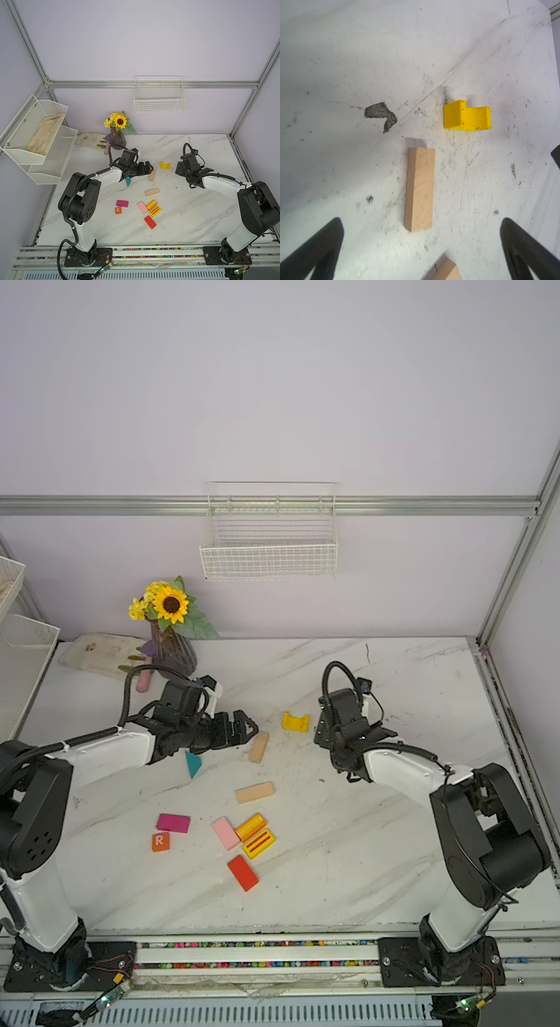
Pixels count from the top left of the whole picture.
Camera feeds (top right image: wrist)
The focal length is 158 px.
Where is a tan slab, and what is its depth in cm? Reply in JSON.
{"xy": [419, 190], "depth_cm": 15.6}
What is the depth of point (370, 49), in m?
0.152
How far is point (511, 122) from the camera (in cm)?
29.8
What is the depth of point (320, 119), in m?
0.124
